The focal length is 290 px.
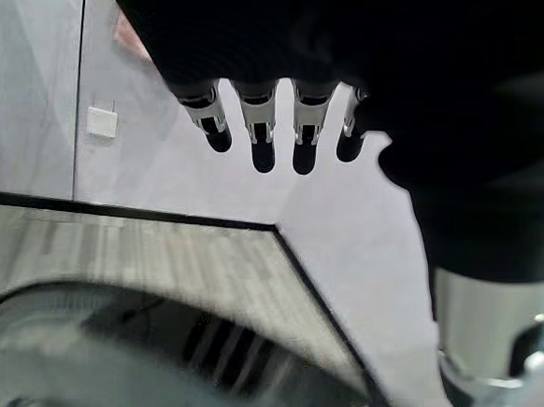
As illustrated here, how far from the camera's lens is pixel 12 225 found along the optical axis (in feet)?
2.837

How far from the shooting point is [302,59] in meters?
0.073

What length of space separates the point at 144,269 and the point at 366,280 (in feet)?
2.301

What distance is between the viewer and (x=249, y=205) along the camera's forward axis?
46.33 inches

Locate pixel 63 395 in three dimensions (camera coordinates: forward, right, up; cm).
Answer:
(16.3, -11.8, -10.9)

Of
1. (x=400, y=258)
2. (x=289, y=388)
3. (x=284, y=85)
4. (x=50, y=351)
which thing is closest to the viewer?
(x=50, y=351)

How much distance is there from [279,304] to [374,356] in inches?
15.35

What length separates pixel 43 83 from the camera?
2.543ft

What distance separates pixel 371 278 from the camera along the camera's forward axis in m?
0.862

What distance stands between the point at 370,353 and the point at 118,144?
957 millimetres

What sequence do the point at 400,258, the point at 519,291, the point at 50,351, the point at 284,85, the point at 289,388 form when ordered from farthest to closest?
the point at 284,85, the point at 400,258, the point at 289,388, the point at 50,351, the point at 519,291

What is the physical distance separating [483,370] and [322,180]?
3.574 feet

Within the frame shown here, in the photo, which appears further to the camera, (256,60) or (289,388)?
(289,388)

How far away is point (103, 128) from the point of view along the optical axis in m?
0.869

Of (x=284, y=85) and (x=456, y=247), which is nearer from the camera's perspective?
(x=456, y=247)

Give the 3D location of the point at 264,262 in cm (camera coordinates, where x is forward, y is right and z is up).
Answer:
(127.2, -3.0, -26.2)

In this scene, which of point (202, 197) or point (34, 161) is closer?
point (34, 161)

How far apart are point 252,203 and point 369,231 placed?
1.565 feet

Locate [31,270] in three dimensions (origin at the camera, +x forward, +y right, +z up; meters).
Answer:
(0.778, -0.627, -0.176)

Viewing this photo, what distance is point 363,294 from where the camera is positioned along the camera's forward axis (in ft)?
2.860

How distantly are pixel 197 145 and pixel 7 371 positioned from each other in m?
0.876

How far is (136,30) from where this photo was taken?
0.073 meters

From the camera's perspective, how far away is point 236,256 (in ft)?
4.008
